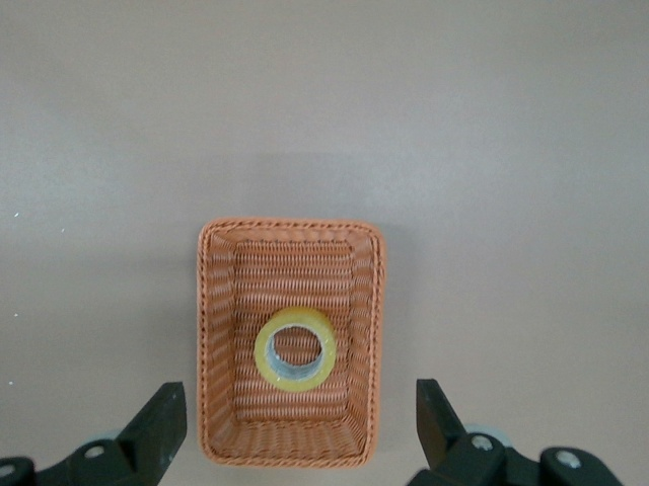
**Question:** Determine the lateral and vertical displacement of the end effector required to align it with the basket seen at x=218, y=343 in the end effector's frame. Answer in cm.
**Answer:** left 13.8 centimeters / down 12.4 centimeters

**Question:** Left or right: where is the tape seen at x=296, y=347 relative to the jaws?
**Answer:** left

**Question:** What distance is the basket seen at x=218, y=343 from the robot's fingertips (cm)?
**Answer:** 41.9 centimeters

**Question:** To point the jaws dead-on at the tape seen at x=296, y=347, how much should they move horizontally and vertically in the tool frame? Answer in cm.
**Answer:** left 3.1 centimeters / down 14.2 centimeters

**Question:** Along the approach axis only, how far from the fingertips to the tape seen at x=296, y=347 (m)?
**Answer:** 0.406 meters

